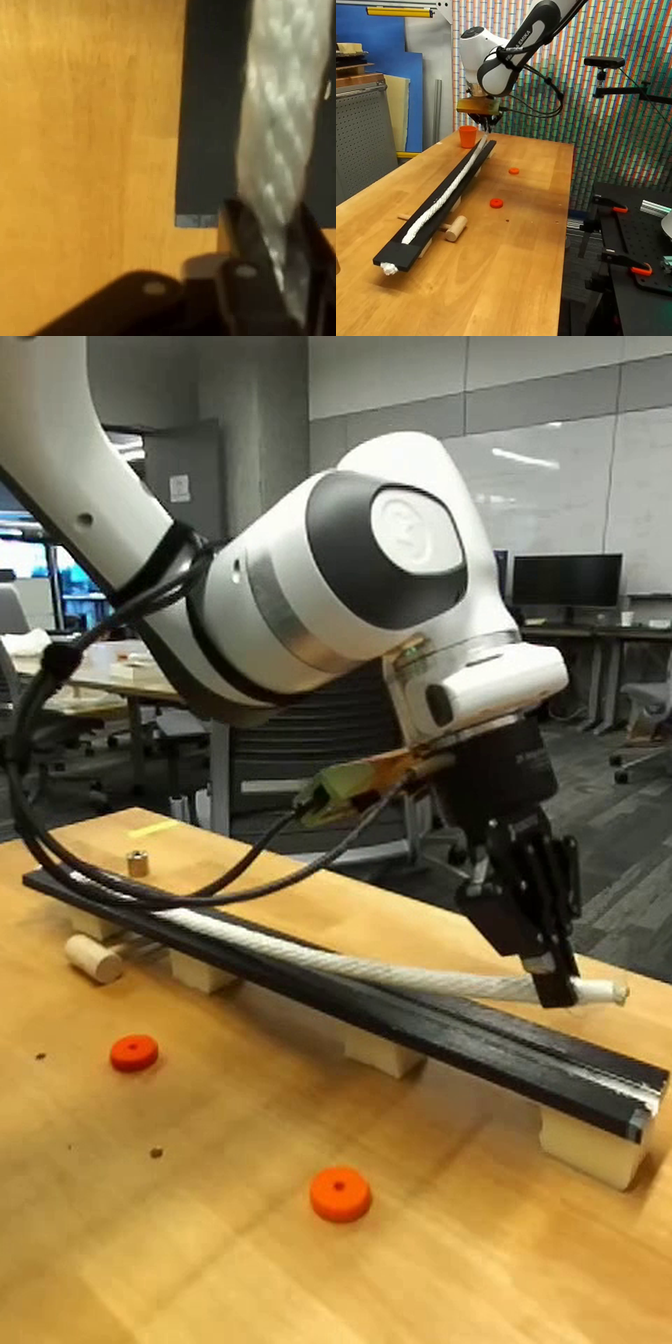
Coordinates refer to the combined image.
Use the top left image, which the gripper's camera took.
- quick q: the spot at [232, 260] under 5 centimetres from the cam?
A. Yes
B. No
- B. No
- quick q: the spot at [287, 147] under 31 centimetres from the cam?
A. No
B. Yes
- B. Yes
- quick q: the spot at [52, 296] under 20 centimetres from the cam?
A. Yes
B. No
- B. No
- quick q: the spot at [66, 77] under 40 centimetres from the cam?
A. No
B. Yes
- B. Yes
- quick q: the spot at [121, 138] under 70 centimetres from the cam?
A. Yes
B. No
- A. Yes
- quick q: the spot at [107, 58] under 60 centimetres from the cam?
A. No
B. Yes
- B. Yes
